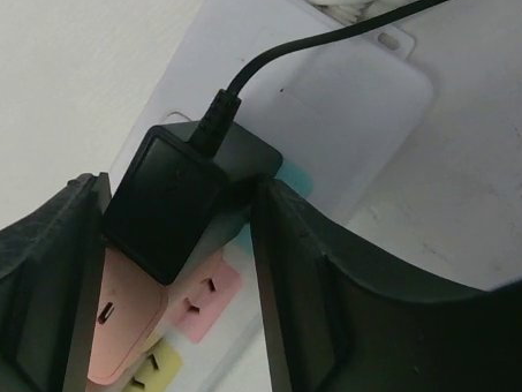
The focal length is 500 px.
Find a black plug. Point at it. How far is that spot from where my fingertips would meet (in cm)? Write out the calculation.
Where the fingertips would meet: at (179, 186), depth ~ 14.9 cm
Black plug: at (174, 217), depth ~ 12.6 cm
Ahead = object depth - fingertip depth = 12.6 - 14.9 = -2.3 cm
Right of the fingertips ~ -0.1 cm
Down from the fingertips ~ 0.5 cm
Distance = sqrt(ahead**2 + right**2 + down**2) = sqrt((-2.3)**2 + (-0.1)**2 + 0.5**2) = 2.4 cm
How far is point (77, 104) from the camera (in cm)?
23.6
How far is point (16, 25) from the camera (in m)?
0.25
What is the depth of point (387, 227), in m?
0.18
